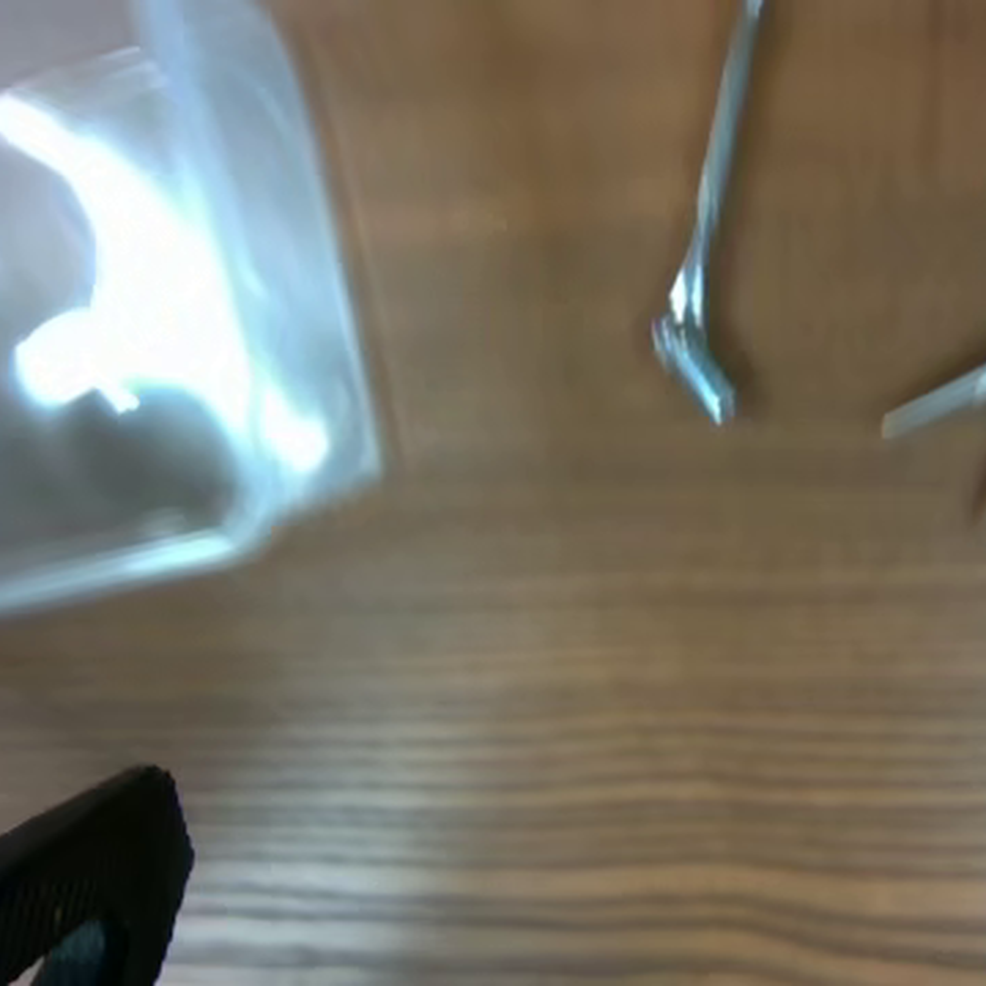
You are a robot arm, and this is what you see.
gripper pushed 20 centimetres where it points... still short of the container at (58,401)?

Yes

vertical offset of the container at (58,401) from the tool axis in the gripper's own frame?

3.5 centimetres down

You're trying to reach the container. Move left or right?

Left

